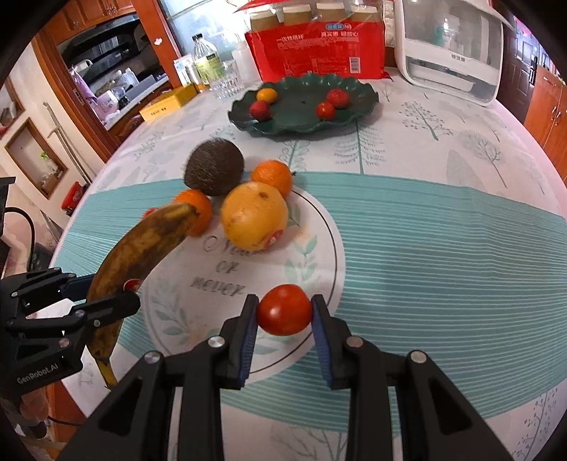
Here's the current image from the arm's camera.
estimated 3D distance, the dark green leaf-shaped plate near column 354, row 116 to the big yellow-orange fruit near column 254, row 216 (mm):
191
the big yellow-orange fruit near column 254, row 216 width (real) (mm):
52
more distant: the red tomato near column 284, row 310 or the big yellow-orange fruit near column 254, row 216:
big yellow-orange fruit
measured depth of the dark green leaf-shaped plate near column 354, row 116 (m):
0.225
